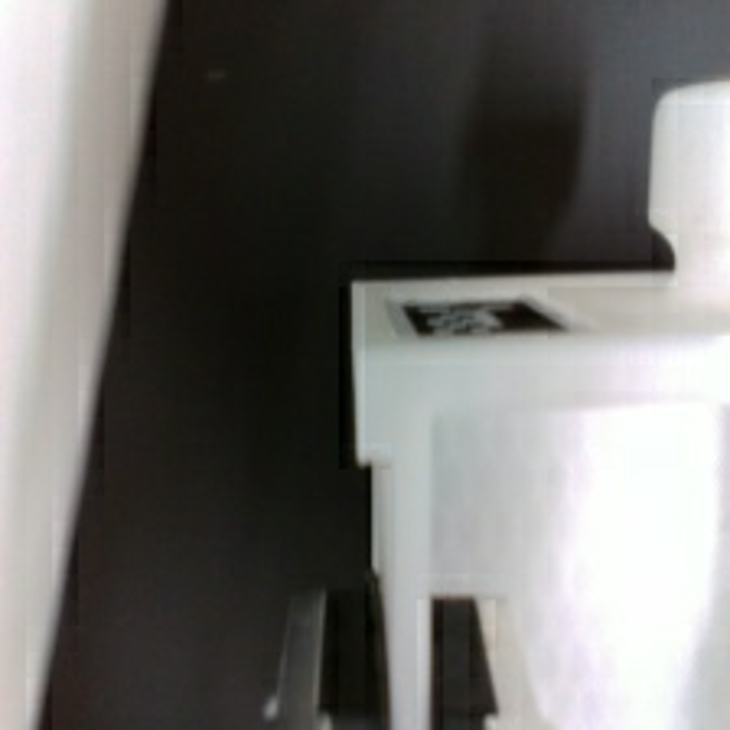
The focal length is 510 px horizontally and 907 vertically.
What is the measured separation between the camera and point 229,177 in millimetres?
108

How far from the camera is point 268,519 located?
11.8cm

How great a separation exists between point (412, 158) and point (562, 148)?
0.111 ft

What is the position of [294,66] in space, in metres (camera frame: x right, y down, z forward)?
(-0.016, -0.034, 0.107)

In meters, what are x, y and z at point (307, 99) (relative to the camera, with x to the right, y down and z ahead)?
(-0.013, -0.031, 0.108)

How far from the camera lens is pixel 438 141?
11.2 cm

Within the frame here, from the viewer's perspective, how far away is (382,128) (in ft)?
0.362

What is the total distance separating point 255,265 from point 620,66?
8.4 cm

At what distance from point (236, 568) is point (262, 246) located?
0.042 metres

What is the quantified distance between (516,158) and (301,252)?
4.9cm

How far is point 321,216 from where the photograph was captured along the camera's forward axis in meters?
0.111

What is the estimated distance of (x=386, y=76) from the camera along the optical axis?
0.358 ft

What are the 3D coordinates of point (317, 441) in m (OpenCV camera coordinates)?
(-0.012, 0.011, 0.117)

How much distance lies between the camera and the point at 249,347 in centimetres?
11.3

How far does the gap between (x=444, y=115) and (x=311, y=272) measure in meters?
0.035

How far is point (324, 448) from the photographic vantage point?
118 millimetres

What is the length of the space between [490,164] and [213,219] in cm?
6.0

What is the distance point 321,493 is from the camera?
0.390ft
